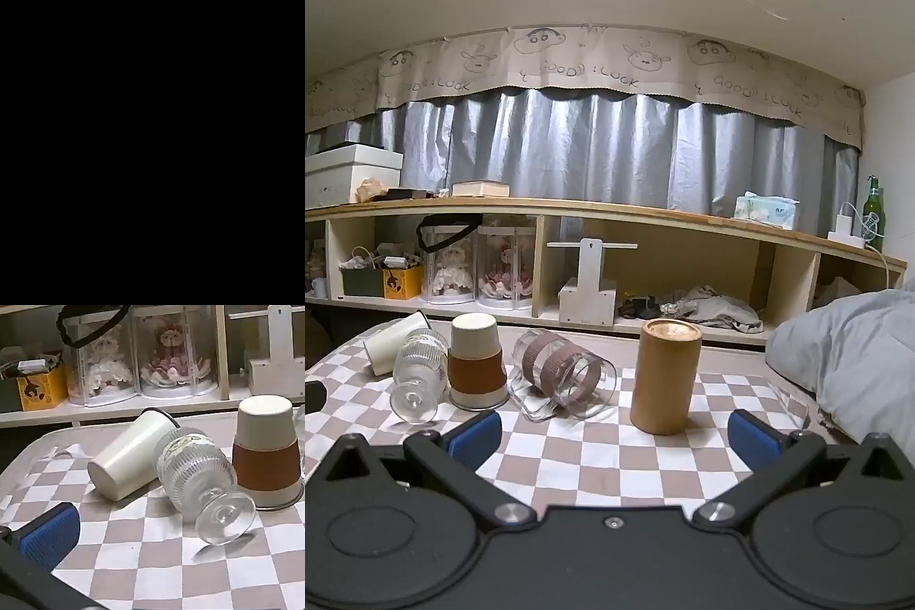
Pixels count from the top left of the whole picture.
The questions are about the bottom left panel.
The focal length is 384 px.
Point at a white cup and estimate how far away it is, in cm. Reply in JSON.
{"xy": [125, 461], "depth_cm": 41.2}
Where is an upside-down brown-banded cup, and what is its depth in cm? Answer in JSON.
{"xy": [265, 453], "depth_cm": 37.7}
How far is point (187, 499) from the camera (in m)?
0.36
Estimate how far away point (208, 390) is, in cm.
87.4
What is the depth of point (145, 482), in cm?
43.3
